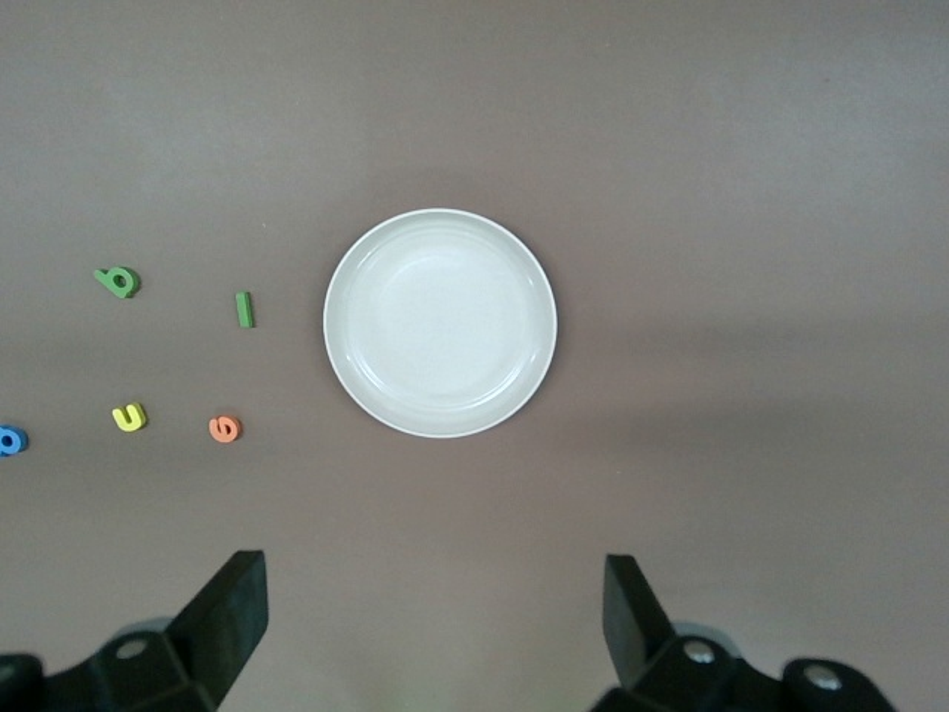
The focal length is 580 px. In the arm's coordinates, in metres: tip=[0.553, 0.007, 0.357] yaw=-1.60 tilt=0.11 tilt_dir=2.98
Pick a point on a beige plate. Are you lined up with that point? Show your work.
Beige plate: at (441, 322)
Where the gripper would land: (467, 336)
Error right in the image ~ -0.023 m
Error up in the image ~ 0.012 m
Image right, in the arm's axes = (cos(yaw), sin(yaw)) = (cos(-1.60), sin(-1.60)) = (-0.029, -1.000)
Image up, in the arm's axes = (-sin(yaw), cos(yaw)) = (1.000, -0.029)
Move = error right * image right + error up * image up = -0.023 * (-0.029, -1.000) + 0.012 * (1.000, -0.029) = (0.013, 0.023) m
New position = tip + move = (0.553, 0.007) + (0.013, 0.023) = (0.566, 0.030) m
Length of the move = sqrt(0.013**2 + 0.023**2) = 0.026 m
Lined up (within 0.02 m)? 0.026 >= 0.02, so no
